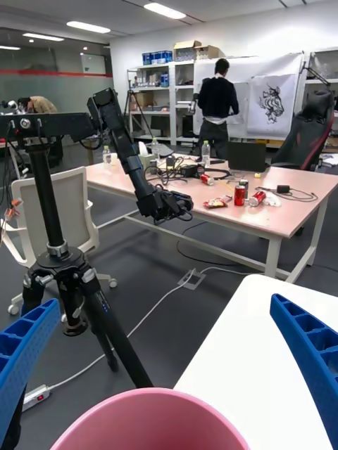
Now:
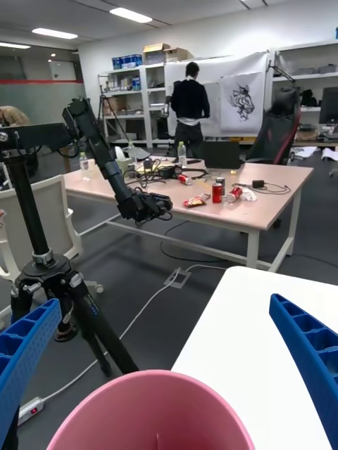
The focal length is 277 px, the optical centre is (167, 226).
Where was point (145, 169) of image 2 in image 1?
[167, 166]
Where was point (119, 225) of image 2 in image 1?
[137, 221]
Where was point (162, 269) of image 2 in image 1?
[176, 269]
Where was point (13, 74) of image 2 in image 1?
[45, 66]
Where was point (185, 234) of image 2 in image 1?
[203, 235]
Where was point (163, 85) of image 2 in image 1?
[191, 83]
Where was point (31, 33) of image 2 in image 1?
[65, 26]
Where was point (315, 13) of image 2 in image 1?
out of view
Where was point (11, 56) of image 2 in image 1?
[45, 48]
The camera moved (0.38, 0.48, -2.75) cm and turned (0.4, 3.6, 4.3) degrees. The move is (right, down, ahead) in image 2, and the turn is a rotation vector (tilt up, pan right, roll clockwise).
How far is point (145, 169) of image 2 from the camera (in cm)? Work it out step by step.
Same point in image 1: (167, 166)
Lens distortion: small
Without the rotation = (167, 166) rotated by (-0.4, -3.6, -4.3) degrees = (145, 169)
Disparity in x = 145 - 145 = 0 px, too small to triangulate
Depth ~ 226.6 cm
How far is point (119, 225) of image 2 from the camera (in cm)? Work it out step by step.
Same point in image 1: (137, 221)
Lens distortion: small
Without the rotation = (137, 221) rotated by (-0.4, -3.6, -4.3) degrees = (119, 226)
Disparity in y = 226 - 225 = 1 px, too small to triangulate
Depth ~ 273.0 cm
